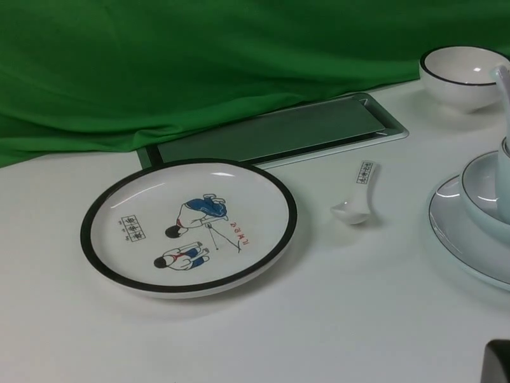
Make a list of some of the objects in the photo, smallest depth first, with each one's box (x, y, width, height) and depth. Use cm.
- white plate: [81, 160, 216, 138], 53.0 cm
- white spoon: [331, 160, 46, 65], 54.3 cm
- gray metal tray: [138, 93, 270, 76], 66.8 cm

